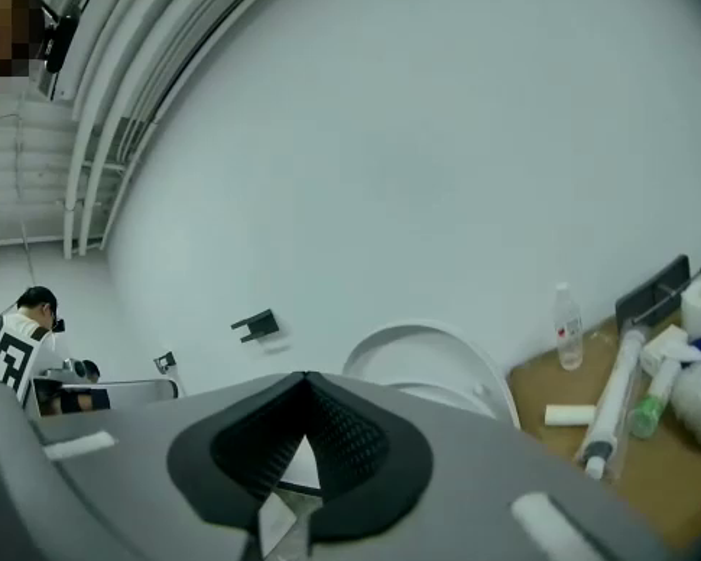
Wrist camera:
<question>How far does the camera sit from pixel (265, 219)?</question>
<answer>about 76 cm</answer>
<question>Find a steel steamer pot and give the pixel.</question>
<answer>not in frame</answer>
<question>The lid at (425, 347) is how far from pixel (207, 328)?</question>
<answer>about 108 cm</answer>
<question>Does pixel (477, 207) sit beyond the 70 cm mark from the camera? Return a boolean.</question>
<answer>false</answer>
